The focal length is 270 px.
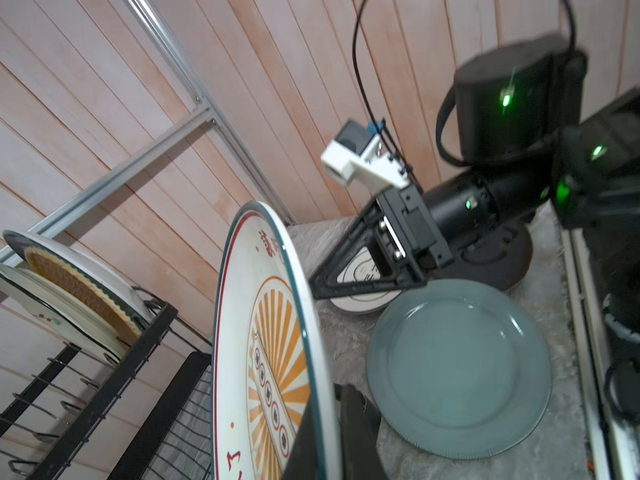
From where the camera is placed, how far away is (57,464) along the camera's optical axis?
0.802 feet

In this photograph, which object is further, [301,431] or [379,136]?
[379,136]

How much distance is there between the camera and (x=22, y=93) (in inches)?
20.24

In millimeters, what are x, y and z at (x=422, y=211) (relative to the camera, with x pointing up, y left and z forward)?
(19, -75, 192)

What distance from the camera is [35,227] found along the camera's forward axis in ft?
1.557

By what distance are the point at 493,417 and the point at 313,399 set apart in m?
0.330

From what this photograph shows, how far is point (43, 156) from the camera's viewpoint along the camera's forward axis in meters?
0.527

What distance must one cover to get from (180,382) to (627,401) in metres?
0.647

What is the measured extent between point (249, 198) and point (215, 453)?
728mm

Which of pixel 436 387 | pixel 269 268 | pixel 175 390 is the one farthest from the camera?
pixel 175 390

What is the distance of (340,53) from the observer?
0.549 meters

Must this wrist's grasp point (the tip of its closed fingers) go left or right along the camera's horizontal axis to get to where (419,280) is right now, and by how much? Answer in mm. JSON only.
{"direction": "right", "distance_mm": 63}

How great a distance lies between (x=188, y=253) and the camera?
70.9 cm

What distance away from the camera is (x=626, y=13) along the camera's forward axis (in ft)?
1.182

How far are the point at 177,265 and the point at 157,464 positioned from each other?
0.379 metres

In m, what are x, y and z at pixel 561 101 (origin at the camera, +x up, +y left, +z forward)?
(0.082, -0.154, 0.166)

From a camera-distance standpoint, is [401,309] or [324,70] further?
[324,70]

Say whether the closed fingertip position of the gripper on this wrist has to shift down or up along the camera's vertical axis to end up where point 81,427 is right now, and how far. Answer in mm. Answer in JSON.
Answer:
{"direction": "down", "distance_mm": 111}

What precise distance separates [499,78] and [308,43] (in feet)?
1.665

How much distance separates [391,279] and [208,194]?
0.694 m

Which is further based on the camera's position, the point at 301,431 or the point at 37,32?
the point at 37,32

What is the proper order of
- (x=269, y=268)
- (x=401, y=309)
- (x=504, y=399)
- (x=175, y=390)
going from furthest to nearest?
(x=175, y=390) → (x=401, y=309) → (x=504, y=399) → (x=269, y=268)

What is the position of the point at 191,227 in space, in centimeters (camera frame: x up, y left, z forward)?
(2.9, 33.4, 71.9)

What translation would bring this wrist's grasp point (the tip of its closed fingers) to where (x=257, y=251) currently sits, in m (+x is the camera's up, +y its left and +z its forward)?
(0.047, 0.042, 0.073)

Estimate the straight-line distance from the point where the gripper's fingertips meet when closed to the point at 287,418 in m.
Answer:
0.056

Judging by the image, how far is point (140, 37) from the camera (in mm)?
655

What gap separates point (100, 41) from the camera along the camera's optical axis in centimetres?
60.2
